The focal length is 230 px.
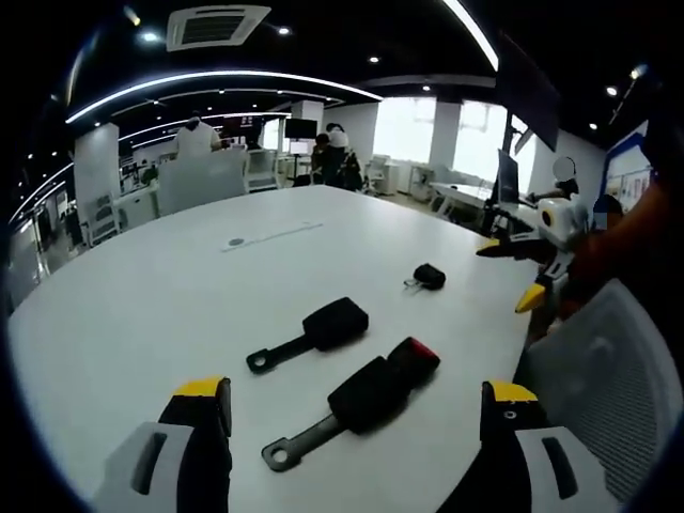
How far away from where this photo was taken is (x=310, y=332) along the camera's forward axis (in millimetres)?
257

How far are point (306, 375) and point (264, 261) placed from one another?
0.895 feet

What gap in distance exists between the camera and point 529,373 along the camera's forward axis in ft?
0.73

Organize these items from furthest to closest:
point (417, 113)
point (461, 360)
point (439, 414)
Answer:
point (417, 113) → point (461, 360) → point (439, 414)

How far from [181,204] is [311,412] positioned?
1068 mm

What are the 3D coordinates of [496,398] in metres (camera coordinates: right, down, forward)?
(0.062, 0.054, 0.073)

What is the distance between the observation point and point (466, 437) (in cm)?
16.6

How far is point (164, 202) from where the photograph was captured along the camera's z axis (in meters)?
0.74

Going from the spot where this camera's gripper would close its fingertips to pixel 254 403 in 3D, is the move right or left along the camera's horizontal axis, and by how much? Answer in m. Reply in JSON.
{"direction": "left", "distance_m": 0.105}

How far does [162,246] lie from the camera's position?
17.91 inches

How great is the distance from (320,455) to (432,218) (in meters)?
0.81

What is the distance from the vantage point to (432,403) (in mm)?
206

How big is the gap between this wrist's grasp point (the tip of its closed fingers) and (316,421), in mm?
116

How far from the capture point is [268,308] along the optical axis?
1.040ft

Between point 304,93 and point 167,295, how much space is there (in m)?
6.41

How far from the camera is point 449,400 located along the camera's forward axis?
20.8cm

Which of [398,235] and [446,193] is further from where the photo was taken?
[446,193]

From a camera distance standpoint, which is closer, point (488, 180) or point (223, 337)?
point (223, 337)

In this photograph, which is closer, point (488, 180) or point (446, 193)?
point (446, 193)

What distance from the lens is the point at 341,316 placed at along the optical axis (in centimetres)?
27.5

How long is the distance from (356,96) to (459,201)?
15.984ft

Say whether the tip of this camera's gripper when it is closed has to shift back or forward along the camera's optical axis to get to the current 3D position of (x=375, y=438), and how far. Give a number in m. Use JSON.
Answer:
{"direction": "forward", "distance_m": 0.056}

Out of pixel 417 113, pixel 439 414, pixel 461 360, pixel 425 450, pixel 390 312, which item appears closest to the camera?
pixel 425 450

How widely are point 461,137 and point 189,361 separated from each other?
519.8 centimetres

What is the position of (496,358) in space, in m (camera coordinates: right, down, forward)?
(0.202, 0.121, 0.257)

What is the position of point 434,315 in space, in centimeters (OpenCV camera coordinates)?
(12.5, 6.6, 33.1)

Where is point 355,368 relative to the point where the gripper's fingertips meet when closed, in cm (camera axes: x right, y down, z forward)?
(-0.1, 5.1, 12.9)
